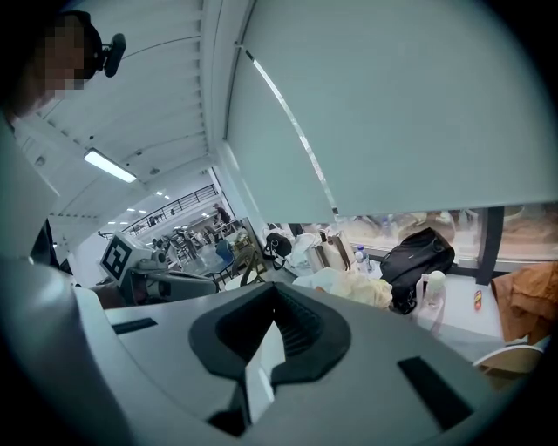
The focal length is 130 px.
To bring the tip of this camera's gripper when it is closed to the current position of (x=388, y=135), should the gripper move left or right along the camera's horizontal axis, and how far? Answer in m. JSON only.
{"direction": "right", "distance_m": 0.465}

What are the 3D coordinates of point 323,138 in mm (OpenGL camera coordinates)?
(274, 465, -672)

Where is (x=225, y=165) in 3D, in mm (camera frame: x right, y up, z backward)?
(-947, 1010, -2315)

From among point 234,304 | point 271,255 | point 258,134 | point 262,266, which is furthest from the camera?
point 262,266

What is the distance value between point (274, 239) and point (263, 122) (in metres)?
1.29

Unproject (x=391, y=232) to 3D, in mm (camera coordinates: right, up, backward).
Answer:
(943, -105, -877)

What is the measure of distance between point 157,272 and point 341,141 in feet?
2.76

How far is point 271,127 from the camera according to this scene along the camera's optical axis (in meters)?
1.00

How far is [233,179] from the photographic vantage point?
232.8 cm

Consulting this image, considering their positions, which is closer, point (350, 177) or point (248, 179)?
point (350, 177)

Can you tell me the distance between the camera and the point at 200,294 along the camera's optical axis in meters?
0.17

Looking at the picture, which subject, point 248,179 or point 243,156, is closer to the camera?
point 243,156

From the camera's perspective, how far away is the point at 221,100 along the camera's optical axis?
1.36 meters

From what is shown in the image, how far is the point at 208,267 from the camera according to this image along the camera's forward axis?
304.6cm

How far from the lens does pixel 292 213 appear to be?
139.3 cm

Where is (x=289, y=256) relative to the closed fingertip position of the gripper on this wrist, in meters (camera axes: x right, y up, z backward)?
(0.170, -0.400, -1.461)

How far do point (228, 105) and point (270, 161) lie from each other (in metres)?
1.22

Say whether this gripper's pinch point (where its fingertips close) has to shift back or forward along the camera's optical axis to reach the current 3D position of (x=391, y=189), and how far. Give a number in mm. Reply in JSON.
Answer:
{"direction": "forward", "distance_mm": 369}

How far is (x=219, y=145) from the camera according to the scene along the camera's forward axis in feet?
7.42

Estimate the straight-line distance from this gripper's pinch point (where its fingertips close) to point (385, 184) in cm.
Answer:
67.5

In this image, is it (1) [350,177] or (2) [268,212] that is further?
(2) [268,212]

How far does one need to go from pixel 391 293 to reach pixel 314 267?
57.7cm

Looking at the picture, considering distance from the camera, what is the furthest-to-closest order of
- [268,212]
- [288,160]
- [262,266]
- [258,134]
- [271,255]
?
[262,266] → [268,212] → [271,255] → [258,134] → [288,160]

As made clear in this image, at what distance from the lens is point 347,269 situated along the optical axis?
0.87 m

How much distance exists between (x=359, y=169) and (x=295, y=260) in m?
0.90

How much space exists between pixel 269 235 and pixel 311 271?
80.1 cm

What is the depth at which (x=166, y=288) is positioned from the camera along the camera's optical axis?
142 millimetres
